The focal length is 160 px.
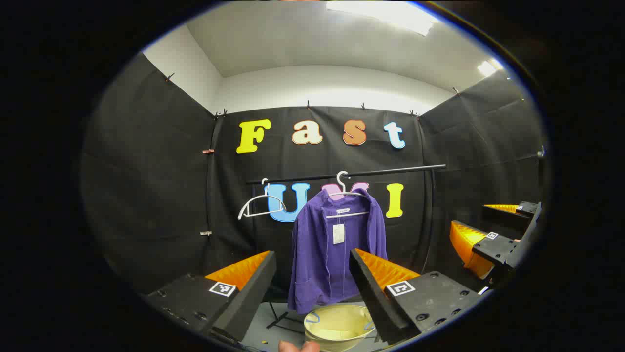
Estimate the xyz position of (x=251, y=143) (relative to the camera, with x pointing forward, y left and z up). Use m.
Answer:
(1.194, 0.496, 0.331)

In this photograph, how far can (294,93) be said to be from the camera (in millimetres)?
1636

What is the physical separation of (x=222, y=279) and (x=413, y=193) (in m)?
1.413

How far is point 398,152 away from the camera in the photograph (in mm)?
1191

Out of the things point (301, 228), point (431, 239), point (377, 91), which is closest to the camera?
point (301, 228)

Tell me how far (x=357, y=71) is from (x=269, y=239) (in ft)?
8.471

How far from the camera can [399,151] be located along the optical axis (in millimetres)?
1192

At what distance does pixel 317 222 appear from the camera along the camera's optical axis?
542 mm

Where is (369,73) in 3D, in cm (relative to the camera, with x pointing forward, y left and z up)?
(167.7, -85.4, 175.4)

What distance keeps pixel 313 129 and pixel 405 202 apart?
3.408 ft

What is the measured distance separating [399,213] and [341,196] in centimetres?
77.7

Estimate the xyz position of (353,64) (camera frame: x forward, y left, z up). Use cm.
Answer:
(169.0, -63.5, 195.7)

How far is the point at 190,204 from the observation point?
2.878 feet

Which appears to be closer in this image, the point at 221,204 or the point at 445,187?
the point at 445,187

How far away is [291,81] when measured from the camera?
66.27 inches

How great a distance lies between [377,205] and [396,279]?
62.5 cm

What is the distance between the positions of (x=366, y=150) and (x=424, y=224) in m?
0.936

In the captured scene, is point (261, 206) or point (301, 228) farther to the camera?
point (261, 206)

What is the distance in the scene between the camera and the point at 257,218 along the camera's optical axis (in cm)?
110.9

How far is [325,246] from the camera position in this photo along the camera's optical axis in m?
0.518

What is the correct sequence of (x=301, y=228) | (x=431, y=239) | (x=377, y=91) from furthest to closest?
(x=377, y=91) > (x=431, y=239) > (x=301, y=228)

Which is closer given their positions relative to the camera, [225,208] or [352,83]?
[225,208]

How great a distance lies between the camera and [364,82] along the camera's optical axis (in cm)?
164.4
